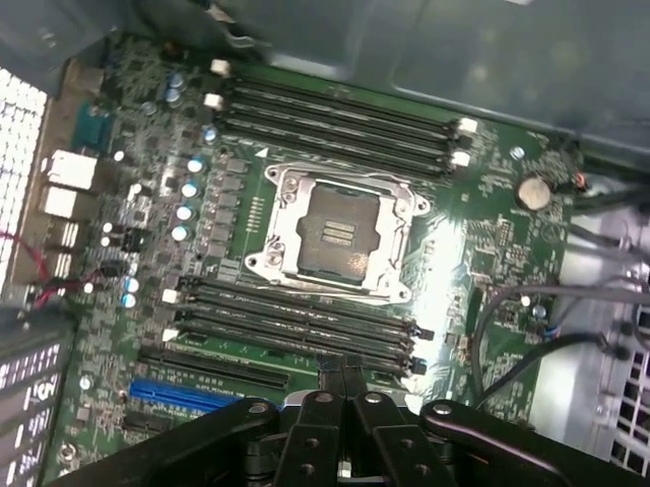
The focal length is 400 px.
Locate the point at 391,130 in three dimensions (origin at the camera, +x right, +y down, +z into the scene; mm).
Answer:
(41, -73, 246)

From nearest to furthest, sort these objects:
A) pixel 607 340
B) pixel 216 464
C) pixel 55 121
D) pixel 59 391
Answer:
pixel 216 464, pixel 55 121, pixel 59 391, pixel 607 340

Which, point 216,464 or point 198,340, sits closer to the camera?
point 216,464

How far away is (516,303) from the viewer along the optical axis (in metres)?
0.247

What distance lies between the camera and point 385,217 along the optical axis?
0.245m

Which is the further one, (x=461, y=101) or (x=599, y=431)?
(x=599, y=431)

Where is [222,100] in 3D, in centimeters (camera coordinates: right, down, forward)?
(-5.8, -8.5, 23.0)

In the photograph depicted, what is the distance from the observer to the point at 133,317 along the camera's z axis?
0.794ft

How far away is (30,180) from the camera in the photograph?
205 millimetres

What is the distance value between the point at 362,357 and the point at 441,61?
0.172 metres

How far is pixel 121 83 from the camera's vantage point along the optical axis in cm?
24.2

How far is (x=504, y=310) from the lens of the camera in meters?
0.248

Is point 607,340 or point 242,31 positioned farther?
point 607,340

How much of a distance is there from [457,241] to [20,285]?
251 mm

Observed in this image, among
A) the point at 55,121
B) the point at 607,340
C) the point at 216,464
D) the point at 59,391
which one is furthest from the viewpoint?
the point at 607,340

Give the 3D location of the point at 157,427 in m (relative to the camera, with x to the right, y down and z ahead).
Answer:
(-0.099, 0.107, 0.236)

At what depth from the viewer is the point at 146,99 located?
244mm

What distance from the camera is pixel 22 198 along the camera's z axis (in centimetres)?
20.2

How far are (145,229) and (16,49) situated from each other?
10.6cm

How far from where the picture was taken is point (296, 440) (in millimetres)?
83

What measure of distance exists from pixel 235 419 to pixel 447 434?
51 mm

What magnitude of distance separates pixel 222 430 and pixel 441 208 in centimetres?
19.8

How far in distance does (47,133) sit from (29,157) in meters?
0.016
